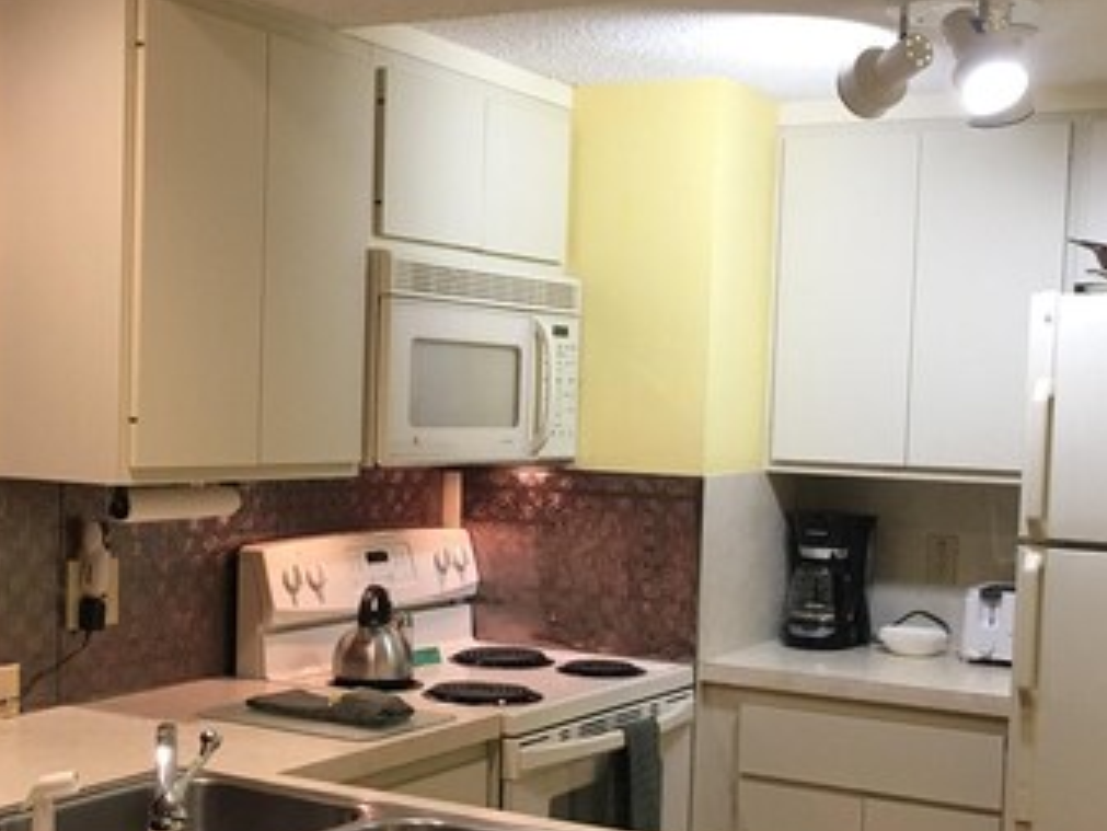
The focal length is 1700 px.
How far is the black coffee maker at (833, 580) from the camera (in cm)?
411.7
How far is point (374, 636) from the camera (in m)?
3.457
